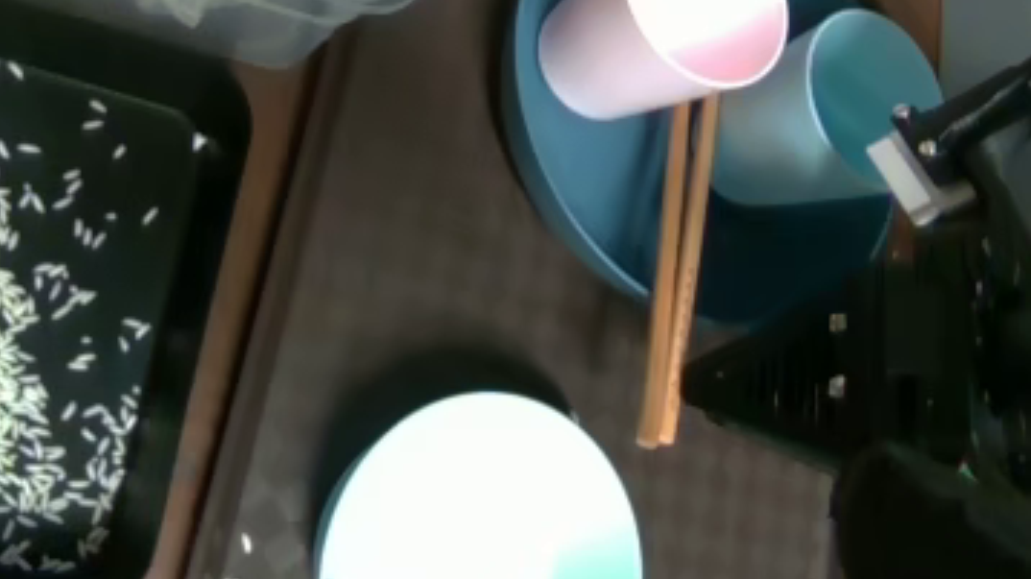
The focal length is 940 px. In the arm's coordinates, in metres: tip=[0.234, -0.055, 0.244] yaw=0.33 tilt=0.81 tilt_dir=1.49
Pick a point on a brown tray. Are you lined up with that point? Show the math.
Brown tray: at (427, 303)
Going straight down, the gripper lands at: (94, 439)
Gap right in the image ≈ 0.124 m
Gap up in the image ≈ 0.054 m
Image right, in the arm's axes = (cos(yaw), sin(yaw)) = (cos(0.33), sin(0.33)) = (0.946, 0.324)
Image up, in the arm's axes = (-sin(yaw), cos(yaw)) = (-0.324, 0.946)
Move = gap right * image right + gap up * image up = 0.124 * (0.946, 0.324) + 0.054 * (-0.324, 0.946) = (0.100, 0.091) m
New position = tip + move = (0.234, -0.055) + (0.100, 0.091) = (0.334, 0.036) m
Distance to move = sqrt(0.100^2 + 0.091^2) = 0.135 m
Lined up (within 0.02 m)? 0.135 >= 0.02, so no
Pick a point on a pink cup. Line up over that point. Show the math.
Pink cup: at (663, 33)
Going straight down, the gripper lands at: (94, 439)
Gap right in the image ≈ 0.185 m
Gap up in the image ≈ 0.151 m
Image right, in the arm's axes = (cos(yaw), sin(yaw)) = (cos(0.33), sin(0.33)) = (0.946, 0.324)
Image up, in the arm's axes = (-sin(yaw), cos(yaw)) = (-0.324, 0.946)
Move = gap right * image right + gap up * image up = 0.185 * (0.946, 0.324) + 0.151 * (-0.324, 0.946) = (0.126, 0.203) m
New position = tip + move = (0.234, -0.055) + (0.126, 0.203) = (0.360, 0.148) m
Distance to move = sqrt(0.126^2 + 0.203^2) = 0.239 m
Lined up already (within 0.02 m)? 0.239 >= 0.02, so no
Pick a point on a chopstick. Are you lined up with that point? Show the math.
Chopstick: at (683, 217)
Going straight down, the gripper lands at: (94, 439)
Gap right in the image ≈ 0.215 m
Gap up in the image ≈ 0.088 m
Image right, in the arm's axes = (cos(yaw), sin(yaw)) = (cos(0.33), sin(0.33)) = (0.946, 0.324)
Image up, in the arm's axes = (-sin(yaw), cos(yaw)) = (-0.324, 0.946)
Move = gap right * image right + gap up * image up = 0.215 * (0.946, 0.324) + 0.088 * (-0.324, 0.946) = (0.175, 0.153) m
New position = tip + move = (0.234, -0.055) + (0.175, 0.153) = (0.409, 0.098) m
Distance to move = sqrt(0.175^2 + 0.153^2) = 0.232 m
Lined up (within 0.02 m)? 0.232 >= 0.02, so no
